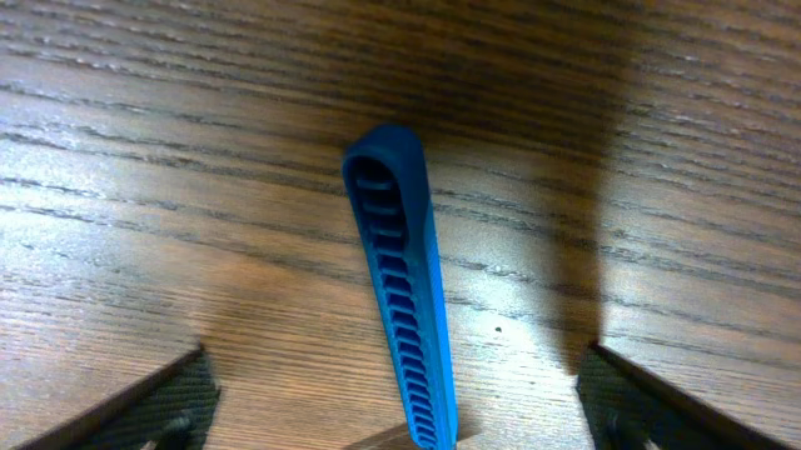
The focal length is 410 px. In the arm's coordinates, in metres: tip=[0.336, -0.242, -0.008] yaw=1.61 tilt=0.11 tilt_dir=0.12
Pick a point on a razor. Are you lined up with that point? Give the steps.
Razor: pixel (407, 311)
Spot straight below the gripper: (399, 369)
Offset right in the image ≈ 0.001 m
Offset up in the image ≈ 0.027 m
Image right, in the arm's axes = (cos(yaw), sin(yaw)) = (cos(1.61), sin(1.61)) = (-0.039, 0.999)
Image up, in the arm's axes = (-sin(yaw), cos(yaw)) = (-0.999, -0.039)
Move = offset right · image right + offset up · image up = 0.001 · (-0.039, 0.999) + 0.027 · (-0.999, -0.039) = (-0.027, 0.000) m
Goal = tip + move = (0.336, -0.242) + (-0.027, 0.000) = (0.309, -0.242) m
Distance to move = √((-0.027)² + 0.000²) = 0.027 m
Lined up (within 0.02 m)? 0.027 ≥ 0.02, so no
